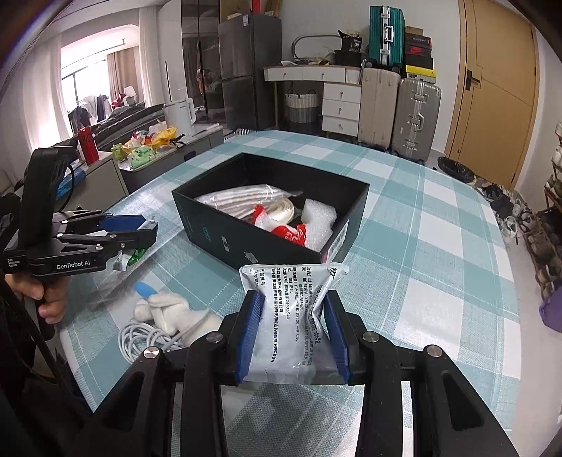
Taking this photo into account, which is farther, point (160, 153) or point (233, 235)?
point (160, 153)

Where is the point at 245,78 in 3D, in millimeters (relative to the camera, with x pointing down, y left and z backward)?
(-1600, 394, -1886)

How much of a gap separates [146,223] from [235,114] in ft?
8.117

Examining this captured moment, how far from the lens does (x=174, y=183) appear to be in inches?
15.53

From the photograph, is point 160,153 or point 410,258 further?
point 160,153

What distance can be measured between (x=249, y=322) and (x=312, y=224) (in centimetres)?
15.3

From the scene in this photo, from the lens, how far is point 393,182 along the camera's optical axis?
1.209ft

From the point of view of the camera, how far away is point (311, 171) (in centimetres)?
24.0

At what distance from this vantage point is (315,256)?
14.0 cm

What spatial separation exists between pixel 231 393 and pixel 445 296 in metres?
0.231

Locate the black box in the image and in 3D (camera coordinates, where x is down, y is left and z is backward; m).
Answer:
(217,229), at (0.000, 0.060, -0.196)

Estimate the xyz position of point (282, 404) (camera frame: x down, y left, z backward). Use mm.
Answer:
(128, 1, -121)

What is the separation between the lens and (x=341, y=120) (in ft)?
5.639

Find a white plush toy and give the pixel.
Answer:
[175, 313]

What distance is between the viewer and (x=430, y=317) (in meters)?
0.163

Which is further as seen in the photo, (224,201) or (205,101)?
(205,101)

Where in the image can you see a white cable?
(140, 338)

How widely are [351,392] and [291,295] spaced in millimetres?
97

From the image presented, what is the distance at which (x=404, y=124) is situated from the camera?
4.563ft

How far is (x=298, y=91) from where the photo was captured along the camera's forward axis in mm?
2101
